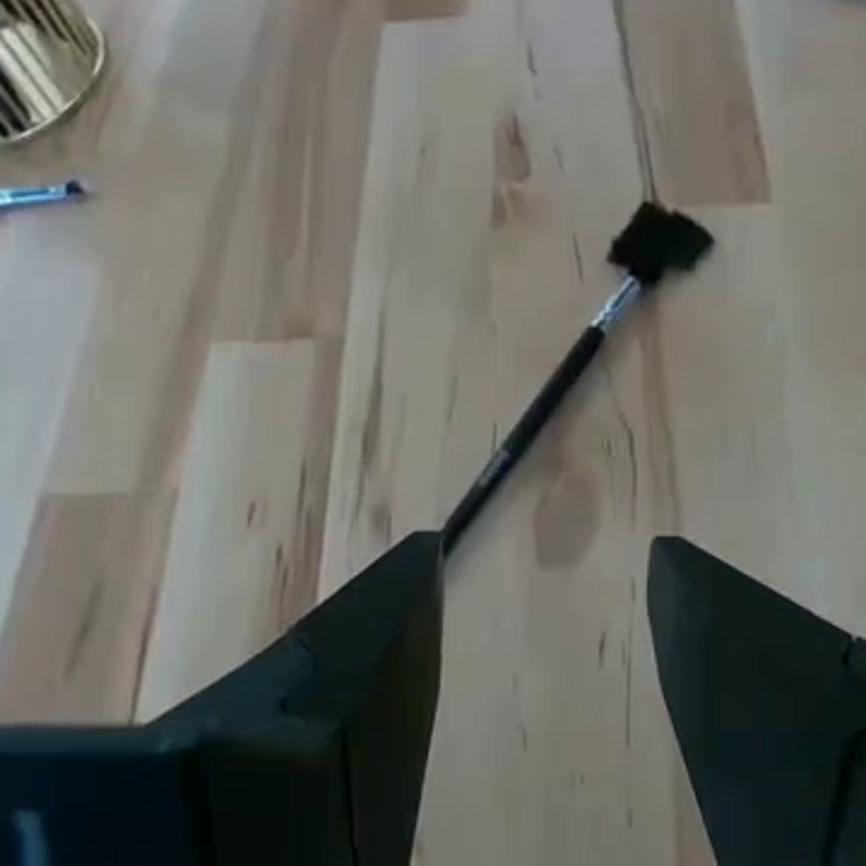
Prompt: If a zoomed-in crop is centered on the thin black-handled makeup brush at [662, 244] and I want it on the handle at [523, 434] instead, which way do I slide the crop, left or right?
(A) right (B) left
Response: (B)

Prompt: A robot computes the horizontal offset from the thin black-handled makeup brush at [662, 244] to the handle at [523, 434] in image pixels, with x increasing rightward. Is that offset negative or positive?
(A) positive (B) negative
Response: (B)

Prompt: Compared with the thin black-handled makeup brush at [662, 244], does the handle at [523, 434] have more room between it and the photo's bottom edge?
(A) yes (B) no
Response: (B)

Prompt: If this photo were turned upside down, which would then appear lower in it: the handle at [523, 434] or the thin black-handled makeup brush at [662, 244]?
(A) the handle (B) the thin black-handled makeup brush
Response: (B)

